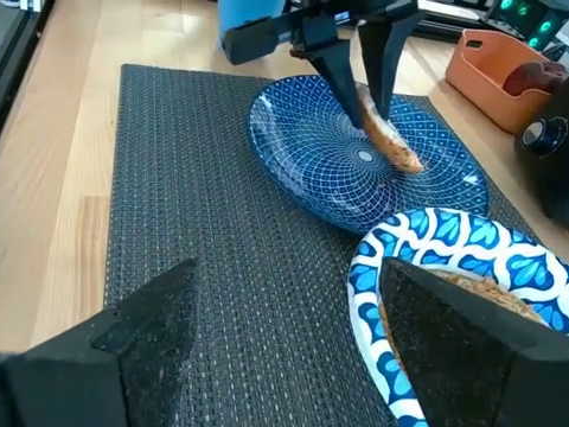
nearer to lens (point [441, 93] / point [264, 344]) = Point [264, 344].
distance between point [441, 93] and point [505, 77] = 4.7 in.
farther from camera (point [516, 268] vs point [402, 406]) = Point [516, 268].
point [358, 409] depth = 8.1 in.
point [544, 330] distance from lens = 2.6 in.
